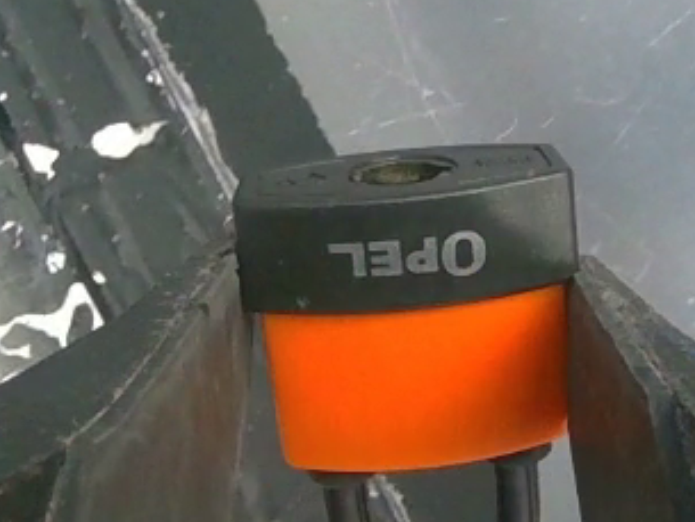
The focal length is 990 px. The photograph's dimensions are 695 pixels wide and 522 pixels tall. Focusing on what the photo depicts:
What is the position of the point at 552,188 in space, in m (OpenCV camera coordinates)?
(0.027, -0.010, 0.126)

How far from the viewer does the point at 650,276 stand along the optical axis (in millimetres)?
522

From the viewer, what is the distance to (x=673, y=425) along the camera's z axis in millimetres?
83

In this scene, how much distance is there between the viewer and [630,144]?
21.10 inches

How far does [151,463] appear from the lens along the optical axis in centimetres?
8.9

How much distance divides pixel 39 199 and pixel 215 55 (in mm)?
94

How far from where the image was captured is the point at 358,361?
0.132 meters

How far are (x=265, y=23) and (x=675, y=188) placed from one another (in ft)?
0.877

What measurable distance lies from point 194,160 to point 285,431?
0.257m

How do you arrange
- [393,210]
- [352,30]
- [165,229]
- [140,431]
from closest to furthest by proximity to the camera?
[140,431]
[393,210]
[165,229]
[352,30]

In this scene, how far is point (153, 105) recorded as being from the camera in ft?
1.249

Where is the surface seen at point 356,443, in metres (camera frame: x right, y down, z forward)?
(0.002, 0.024, 0.137)

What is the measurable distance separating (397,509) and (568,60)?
25.9 cm

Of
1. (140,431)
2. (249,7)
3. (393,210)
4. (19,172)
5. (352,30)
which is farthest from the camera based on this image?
(352,30)

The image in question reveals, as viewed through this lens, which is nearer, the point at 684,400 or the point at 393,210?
the point at 684,400

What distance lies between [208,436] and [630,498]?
45mm

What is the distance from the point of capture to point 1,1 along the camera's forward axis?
0.356m

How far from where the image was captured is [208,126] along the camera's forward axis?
1.274 ft

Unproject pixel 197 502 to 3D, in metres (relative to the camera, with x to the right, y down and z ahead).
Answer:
(-0.015, 0.025, 0.107)

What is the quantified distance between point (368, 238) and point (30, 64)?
0.881 ft

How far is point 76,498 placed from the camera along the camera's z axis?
0.071 metres

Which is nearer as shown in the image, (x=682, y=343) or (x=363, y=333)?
(x=682, y=343)

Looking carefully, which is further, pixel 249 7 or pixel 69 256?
pixel 249 7
